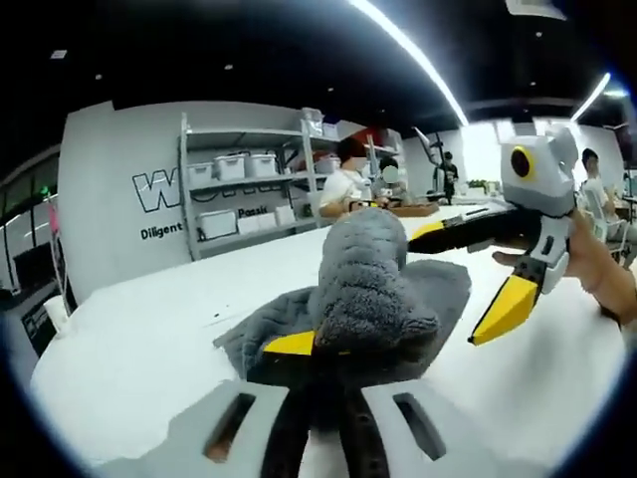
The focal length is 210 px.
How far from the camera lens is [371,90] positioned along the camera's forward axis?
297.8 centimetres

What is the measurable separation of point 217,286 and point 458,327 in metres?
0.489

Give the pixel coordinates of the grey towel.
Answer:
[374, 289]

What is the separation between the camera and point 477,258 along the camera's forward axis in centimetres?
37.6

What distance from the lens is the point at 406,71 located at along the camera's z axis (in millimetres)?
2390

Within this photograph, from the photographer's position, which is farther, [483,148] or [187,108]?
[483,148]

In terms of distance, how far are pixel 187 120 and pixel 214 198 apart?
3.723 feet

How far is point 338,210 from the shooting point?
147.6 cm

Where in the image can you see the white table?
[149,339]

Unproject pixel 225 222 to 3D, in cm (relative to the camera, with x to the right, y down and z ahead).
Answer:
(-104.3, -17.2, 208.8)

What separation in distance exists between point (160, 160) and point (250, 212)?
139.7 cm

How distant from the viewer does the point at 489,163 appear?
12.390 ft

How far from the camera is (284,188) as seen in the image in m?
3.024

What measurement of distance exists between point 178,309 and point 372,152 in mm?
3838

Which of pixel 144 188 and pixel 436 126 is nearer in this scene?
pixel 144 188

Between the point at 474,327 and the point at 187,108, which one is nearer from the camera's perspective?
the point at 474,327

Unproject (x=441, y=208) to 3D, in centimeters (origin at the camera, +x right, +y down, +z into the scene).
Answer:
(90.7, -23.0, 142.8)

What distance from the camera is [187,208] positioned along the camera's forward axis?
1594 mm

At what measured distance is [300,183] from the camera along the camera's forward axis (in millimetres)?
3171
